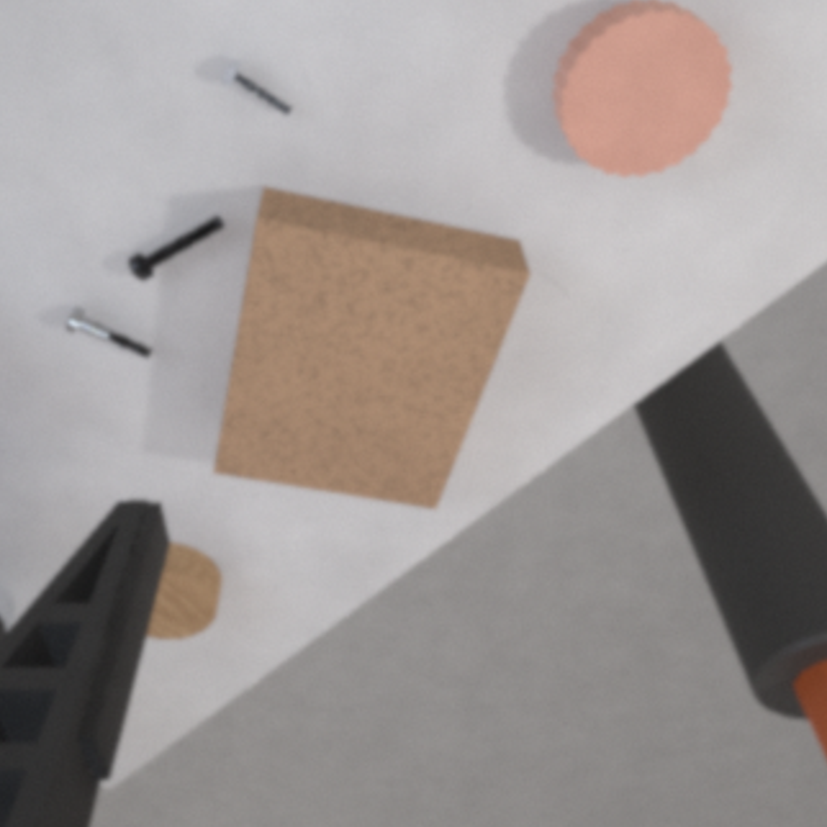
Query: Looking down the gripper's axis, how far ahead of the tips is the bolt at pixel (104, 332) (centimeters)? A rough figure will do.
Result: Around 22 centimeters forward.
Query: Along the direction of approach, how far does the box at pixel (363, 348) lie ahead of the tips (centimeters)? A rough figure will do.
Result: Estimated 20 centimeters.
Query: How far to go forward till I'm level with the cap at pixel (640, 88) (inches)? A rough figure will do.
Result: Roughly 8 inches.
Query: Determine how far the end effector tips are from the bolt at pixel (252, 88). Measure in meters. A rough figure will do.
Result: About 0.23 meters.
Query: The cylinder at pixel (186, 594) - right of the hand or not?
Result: No.
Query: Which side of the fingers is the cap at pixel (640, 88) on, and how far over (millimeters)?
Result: Looks like 75 millimeters right.
